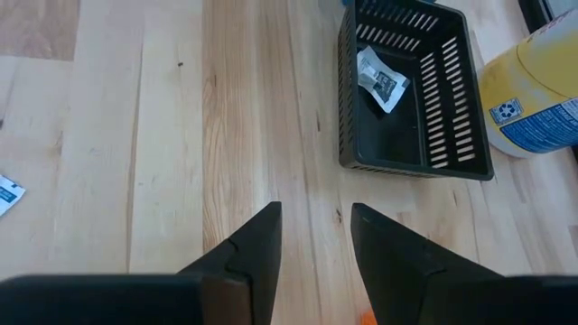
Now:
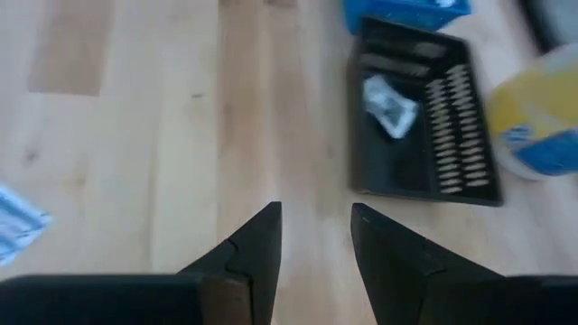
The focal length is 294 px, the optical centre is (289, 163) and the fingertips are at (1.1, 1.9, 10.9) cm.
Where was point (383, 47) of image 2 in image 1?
[376, 18]
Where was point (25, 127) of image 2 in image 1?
out of view
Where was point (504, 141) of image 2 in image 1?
[494, 117]
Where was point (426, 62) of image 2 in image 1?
[420, 35]
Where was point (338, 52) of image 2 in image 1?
[329, 22]
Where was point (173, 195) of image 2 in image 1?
[154, 168]
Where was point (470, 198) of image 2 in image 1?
[459, 172]
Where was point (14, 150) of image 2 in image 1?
out of view
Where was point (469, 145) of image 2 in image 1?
[460, 121]
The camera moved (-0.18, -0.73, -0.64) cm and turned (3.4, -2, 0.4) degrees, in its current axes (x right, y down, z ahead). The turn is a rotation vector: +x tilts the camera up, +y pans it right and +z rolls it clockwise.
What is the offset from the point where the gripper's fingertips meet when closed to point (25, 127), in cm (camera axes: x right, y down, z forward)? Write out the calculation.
Same point in image 1: out of view, so can't triangulate
Depth ≈ 19.9 cm
Right of the camera = (x − centre x) × depth ÷ focal length = (25 − 289) × 19.9 ÷ 294 = -17.9 cm
Down from the camera = (y − centre y) × depth ÷ focal length = (127 − 163) × 19.9 ÷ 294 = -2.4 cm
Offset = (right, down, depth) − fingertips = (-17.9, -2.4, 19.9) − (1.1, 1.9, 10.9) = (-19.0, -4.3, 9.0) cm
Between the fingers? no
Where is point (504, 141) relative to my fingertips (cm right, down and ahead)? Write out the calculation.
Same point in image 1: (494, 117)
Lens distortion: small
Without the rotation = (494, 117) rotated by (-3.4, 2, -0.4) degrees = (508, 132)
Parallax in y = 132 − 141 = -9 px, too small to triangulate
Depth ≈ 27.5 cm
Right of the camera ≈ 20.4 cm
Down from the camera ≈ -2.1 cm
Offset = (right, down, depth) − fingertips = (20.4, -2.1, 27.5) − (1.1, 1.9, 10.9) = (19.3, -4.0, 16.6) cm
Between the fingers? no
